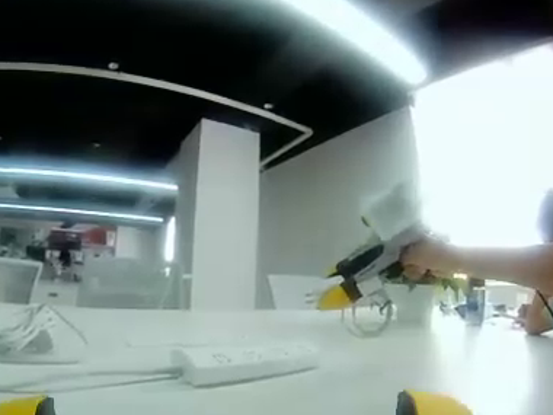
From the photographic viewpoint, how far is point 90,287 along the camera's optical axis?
41.56 inches

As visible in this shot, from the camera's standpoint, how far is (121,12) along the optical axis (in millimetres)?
1822

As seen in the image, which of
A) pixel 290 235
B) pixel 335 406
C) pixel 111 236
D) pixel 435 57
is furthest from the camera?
pixel 111 236

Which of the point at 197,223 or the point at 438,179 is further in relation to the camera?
the point at 197,223

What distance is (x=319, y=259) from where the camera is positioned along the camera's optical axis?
2.936 meters

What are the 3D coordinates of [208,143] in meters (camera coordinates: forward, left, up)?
(3.159, 0.688, 0.685)

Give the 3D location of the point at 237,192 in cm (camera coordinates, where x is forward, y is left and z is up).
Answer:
(325.5, 40.3, 15.5)

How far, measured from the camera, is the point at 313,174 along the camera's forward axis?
10.819 feet

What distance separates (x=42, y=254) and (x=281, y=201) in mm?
3577

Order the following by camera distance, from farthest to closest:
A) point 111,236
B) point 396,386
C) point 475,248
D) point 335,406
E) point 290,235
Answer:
1. point 111,236
2. point 290,235
3. point 475,248
4. point 396,386
5. point 335,406

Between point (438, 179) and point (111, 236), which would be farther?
point (111, 236)

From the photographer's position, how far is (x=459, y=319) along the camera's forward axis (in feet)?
3.051

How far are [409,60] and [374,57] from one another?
0.930 feet

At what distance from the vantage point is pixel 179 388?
0.264 metres

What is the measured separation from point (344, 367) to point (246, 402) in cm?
18.7

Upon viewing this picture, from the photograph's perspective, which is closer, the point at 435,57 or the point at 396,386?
the point at 396,386

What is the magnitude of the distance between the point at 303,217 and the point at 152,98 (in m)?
2.045

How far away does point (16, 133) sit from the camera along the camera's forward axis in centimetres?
291.7

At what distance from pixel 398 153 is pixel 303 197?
126.3cm

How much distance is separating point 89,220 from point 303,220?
3267mm

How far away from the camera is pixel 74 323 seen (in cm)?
46.1

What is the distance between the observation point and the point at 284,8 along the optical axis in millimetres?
1888

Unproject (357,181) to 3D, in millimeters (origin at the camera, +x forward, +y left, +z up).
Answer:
(2744, -736, 250)
